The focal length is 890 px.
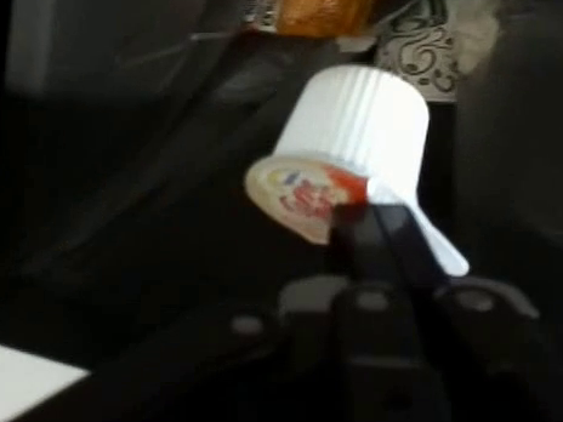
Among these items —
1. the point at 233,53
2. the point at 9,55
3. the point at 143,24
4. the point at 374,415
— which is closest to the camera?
the point at 374,415

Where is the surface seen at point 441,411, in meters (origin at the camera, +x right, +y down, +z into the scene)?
(0.017, 0.021, 0.098)

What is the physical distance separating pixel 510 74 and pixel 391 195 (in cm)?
47.0

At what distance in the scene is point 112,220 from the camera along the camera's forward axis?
0.66 metres

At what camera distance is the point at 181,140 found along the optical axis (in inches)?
26.90

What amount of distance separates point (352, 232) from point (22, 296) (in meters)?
0.52

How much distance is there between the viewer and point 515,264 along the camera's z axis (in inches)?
23.55

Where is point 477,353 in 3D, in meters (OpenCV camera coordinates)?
(0.025, 0.018, 0.117)

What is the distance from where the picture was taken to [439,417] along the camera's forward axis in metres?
0.10

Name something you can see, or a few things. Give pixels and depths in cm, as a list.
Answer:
- small white cup (359, 121): 18.0 cm

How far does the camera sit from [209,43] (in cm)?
67.1

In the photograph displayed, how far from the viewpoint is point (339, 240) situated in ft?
0.51

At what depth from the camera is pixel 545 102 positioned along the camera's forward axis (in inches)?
22.32

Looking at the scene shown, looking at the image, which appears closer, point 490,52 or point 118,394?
point 118,394

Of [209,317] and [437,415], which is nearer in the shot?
[437,415]

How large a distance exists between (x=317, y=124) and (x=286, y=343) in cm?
6.7

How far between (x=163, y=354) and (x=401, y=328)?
0.03 meters

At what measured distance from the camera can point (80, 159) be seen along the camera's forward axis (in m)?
0.60
